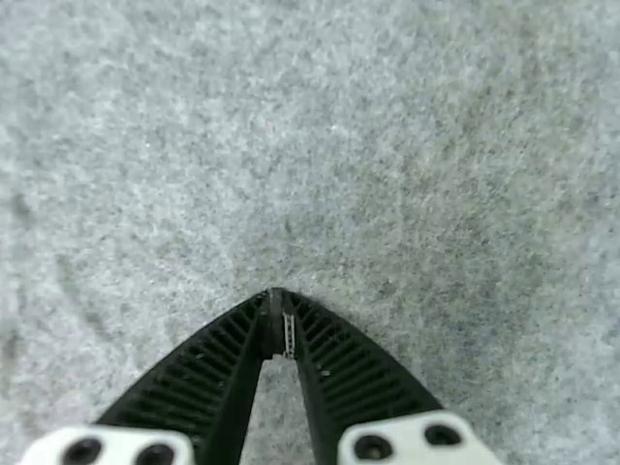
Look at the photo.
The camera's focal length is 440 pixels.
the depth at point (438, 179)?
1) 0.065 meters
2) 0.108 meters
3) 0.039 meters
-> 2) 0.108 meters
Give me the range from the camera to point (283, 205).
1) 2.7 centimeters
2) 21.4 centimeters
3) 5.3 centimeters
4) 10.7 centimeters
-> 4) 10.7 centimeters
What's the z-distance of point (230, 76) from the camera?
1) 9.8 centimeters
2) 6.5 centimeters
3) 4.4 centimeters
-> 1) 9.8 centimeters
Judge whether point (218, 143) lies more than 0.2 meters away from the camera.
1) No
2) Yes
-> 1) No
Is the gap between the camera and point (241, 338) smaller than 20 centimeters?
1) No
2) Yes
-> 2) Yes
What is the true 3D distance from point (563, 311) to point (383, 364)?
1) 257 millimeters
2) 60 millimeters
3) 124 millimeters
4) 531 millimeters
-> 2) 60 millimeters
